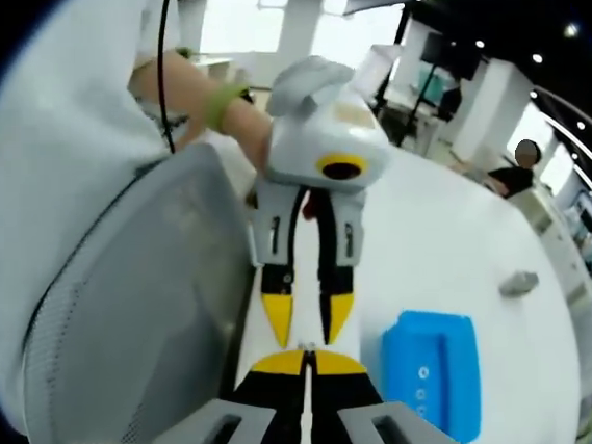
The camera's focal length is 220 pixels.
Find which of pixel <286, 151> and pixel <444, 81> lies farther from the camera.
pixel <444, 81>
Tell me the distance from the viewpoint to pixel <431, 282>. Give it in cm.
29.9
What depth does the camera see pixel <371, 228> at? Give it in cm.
36.2
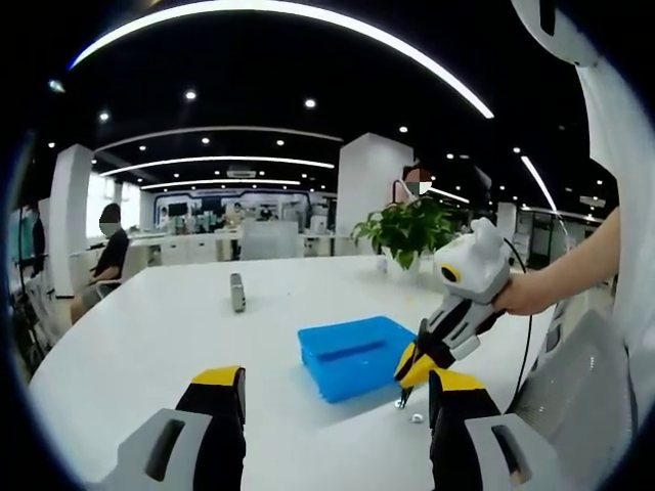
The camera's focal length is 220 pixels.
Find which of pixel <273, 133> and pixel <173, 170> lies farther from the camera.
pixel <173, 170>
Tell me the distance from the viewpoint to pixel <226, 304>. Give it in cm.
51.6
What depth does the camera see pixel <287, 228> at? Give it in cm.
177.5
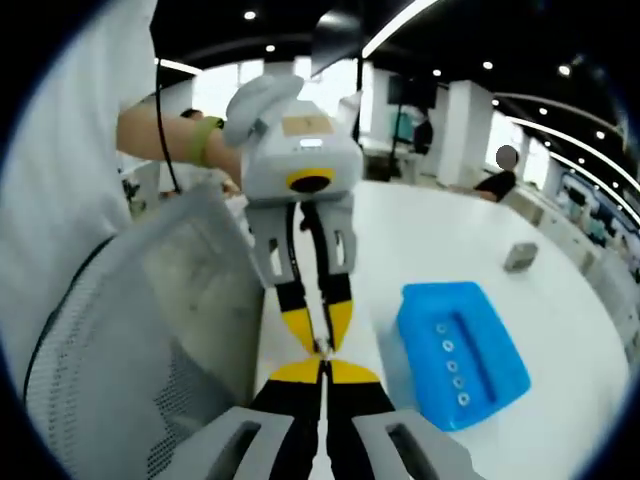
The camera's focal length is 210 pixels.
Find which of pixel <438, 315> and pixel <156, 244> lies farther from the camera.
pixel <438, 315>
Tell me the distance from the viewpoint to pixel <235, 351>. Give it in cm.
20.7
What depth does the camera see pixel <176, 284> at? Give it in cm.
16.9
